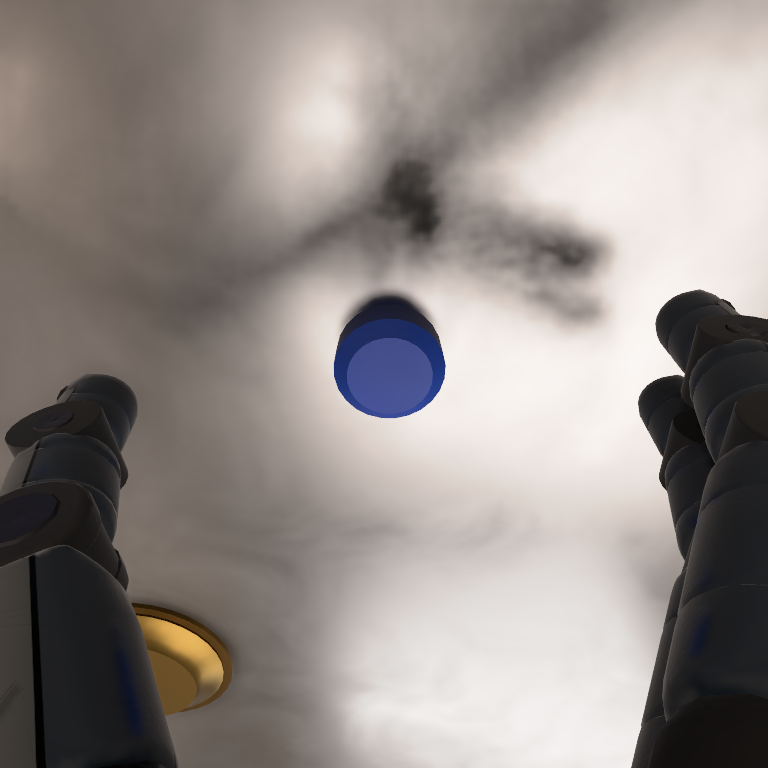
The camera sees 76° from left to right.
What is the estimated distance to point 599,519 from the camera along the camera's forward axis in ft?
0.639

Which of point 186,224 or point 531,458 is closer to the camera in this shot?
point 186,224

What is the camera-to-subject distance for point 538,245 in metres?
0.143

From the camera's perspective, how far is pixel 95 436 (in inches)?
4.11

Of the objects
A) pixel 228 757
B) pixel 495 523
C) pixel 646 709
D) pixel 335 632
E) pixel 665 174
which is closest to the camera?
pixel 646 709

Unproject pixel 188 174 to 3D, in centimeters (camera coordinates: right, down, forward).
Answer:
(-5.3, -5.7, 13.3)

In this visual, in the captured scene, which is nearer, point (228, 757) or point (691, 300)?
point (691, 300)

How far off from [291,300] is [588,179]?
91 mm

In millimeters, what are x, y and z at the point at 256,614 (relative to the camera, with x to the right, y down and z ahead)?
(-57, 104, 222)

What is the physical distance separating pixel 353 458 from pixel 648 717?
12.6cm

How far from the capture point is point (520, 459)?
18.0 cm

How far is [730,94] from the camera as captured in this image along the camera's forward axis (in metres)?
0.125

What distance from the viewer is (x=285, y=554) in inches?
8.01

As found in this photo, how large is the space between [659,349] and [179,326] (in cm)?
15.4

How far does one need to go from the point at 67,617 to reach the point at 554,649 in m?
0.233

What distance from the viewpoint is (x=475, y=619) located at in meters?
0.224

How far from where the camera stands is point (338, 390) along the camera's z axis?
166mm

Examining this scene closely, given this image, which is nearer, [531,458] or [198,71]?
[198,71]

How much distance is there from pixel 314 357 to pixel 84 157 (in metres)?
0.082

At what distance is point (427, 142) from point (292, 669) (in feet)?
0.785

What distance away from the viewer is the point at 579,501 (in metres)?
0.190

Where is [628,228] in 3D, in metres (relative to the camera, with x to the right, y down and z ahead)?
(0.070, -0.045, 0.141)

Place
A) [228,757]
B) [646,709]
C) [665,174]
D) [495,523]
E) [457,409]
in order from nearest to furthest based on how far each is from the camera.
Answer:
[646,709] < [665,174] < [457,409] < [495,523] < [228,757]
